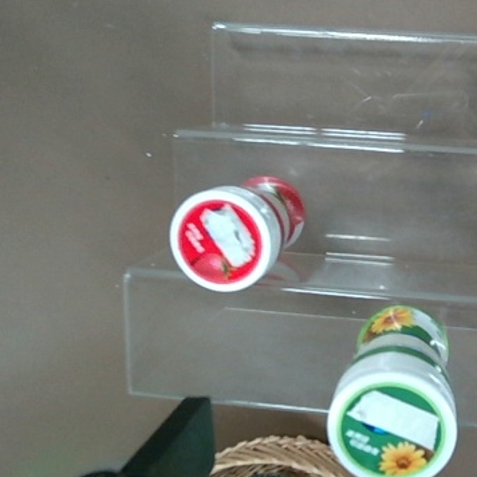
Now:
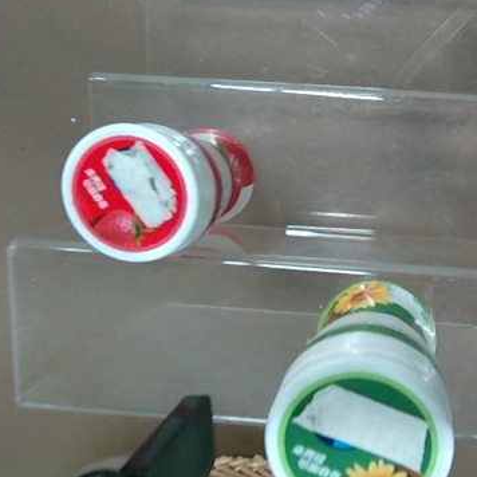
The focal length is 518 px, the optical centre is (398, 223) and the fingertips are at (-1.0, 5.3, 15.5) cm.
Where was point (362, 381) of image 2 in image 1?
[393, 388]
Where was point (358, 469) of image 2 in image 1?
[390, 447]
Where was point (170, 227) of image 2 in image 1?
[249, 266]
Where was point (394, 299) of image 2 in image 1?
[416, 322]
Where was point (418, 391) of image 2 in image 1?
[432, 396]
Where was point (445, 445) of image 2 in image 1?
[451, 433]
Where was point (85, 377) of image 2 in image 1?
[178, 373]
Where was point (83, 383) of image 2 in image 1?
[178, 378]
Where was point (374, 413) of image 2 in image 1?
[401, 410]
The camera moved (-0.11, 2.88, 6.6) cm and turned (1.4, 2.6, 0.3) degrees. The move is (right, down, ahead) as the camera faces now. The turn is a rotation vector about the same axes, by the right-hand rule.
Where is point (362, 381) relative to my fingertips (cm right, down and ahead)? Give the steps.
Match in image 1: (393, 388)
Lens distortion: small, but the parallax is too slight for a reliable depth
Depth ≈ 14.5 cm
Right of the camera = (x − centre x) × depth / focal length = (362 − 398) × 14.5 / 518 = -1.0 cm
Down from the camera = (y − centre y) × depth / focal length = (381 − 223) × 14.5 / 518 = 4.4 cm
Offset = (right, down, depth) − fingertips = (-1.0, 4.4, 14.5) − (-1.0, 5.3, 15.5) = (0.0, -0.9, -1.0) cm
Between the fingers? maybe
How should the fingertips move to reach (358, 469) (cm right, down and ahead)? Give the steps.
Match in image 1: (390, 447)
Lens distortion: small
With the camera's turn undone = (390, 447) rotated by (-1.4, -2.6, -0.3) degrees = (367, 463)
Disparity in x = 367 − 358 = 9 px, too small to triangulate
Depth ≈ 14.7 cm
Right of the camera = (x − centre x) × depth / focal length = (358 − 398) × 14.7 / 518 = -1.1 cm
Down from the camera = (y − centre y) × depth / focal length = (469 − 223) × 14.7 / 518 = 7.0 cm
Offset = (right, down, depth) − fingertips = (-1.1, 7.0, 14.7) − (-1.0, 5.3, 15.5) = (-0.1, 1.7, -0.8) cm
Between the fingers? maybe
